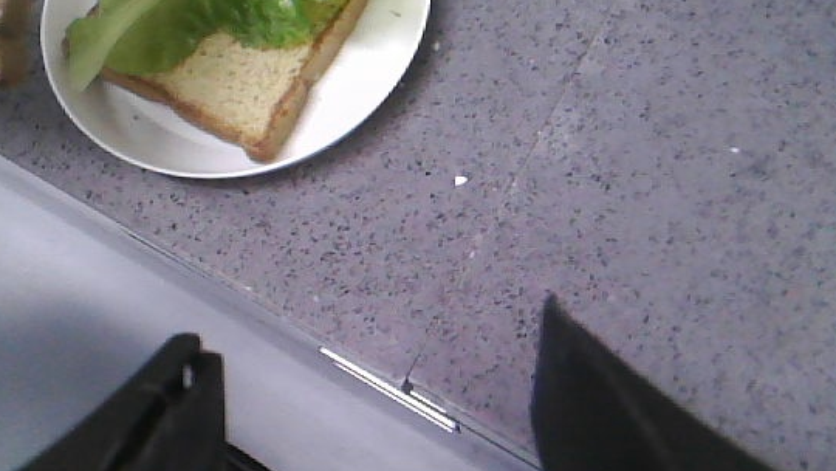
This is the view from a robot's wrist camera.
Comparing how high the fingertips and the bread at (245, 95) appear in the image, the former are lower.
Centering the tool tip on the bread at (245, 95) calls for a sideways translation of 5.4 cm to the left.
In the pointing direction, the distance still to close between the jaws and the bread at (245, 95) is 22.3 cm.
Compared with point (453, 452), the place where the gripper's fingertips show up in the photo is higher.
